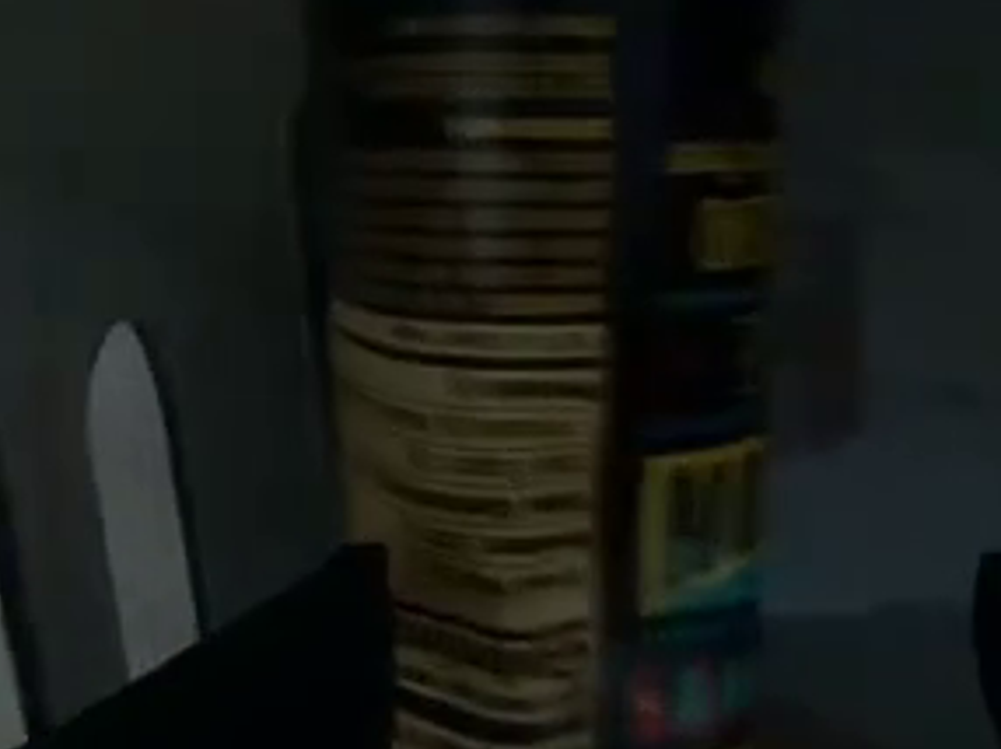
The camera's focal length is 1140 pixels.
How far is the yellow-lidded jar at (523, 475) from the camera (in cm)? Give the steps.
True size ≈ 4.3 cm
Edges: (341, 475), (764, 475)
Size in the image = 764 − 341 = 423 px
Distance from the camera = focal length × true size / size in the image = 1140 × 4.3 / 423 = 11.6 cm
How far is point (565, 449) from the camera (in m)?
0.106
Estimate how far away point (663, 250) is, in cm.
10.6
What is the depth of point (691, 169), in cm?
10.6
